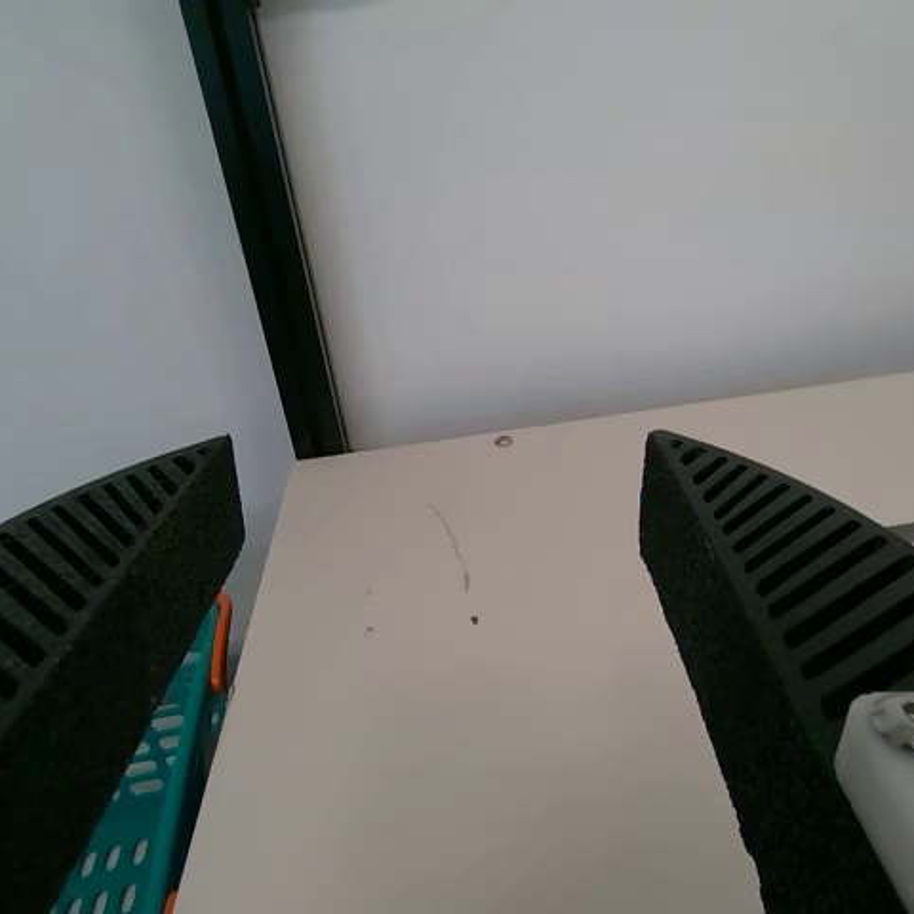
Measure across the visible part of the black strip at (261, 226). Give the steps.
Real size ≈ 4.1 cm
Edges: (239, 232), (296, 217)
Size in pixels = √((296 − 239)² + (232 − 217)²) = 59 px
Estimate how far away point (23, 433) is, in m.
0.613
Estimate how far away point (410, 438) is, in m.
0.645
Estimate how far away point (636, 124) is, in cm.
54.8
